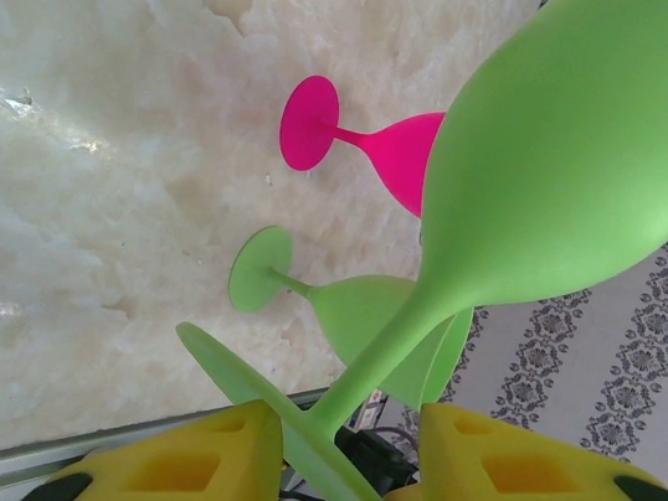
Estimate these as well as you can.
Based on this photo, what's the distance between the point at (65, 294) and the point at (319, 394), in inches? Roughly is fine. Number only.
15
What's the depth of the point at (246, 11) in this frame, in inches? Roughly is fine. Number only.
12
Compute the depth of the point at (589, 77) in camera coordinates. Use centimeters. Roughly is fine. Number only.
11
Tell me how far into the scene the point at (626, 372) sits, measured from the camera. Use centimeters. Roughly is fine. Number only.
72
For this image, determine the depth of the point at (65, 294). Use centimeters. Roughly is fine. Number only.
26
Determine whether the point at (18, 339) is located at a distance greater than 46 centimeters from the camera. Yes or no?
no
